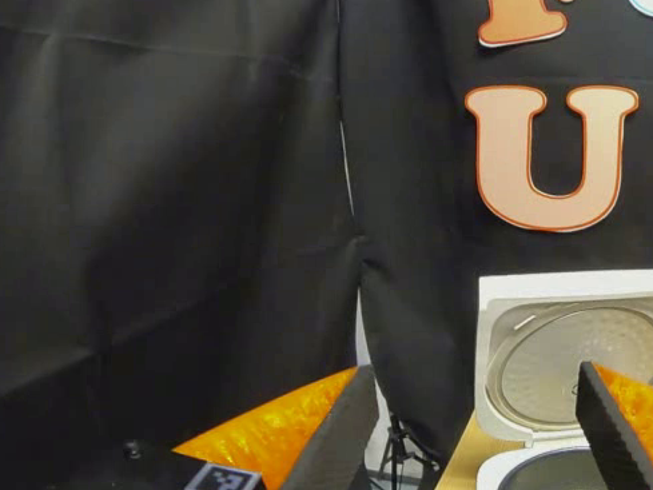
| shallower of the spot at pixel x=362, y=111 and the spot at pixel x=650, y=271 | the spot at pixel x=650, y=271 |
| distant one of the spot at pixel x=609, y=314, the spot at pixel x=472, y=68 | the spot at pixel x=472, y=68 |
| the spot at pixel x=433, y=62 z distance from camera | 80.0 centimeters |
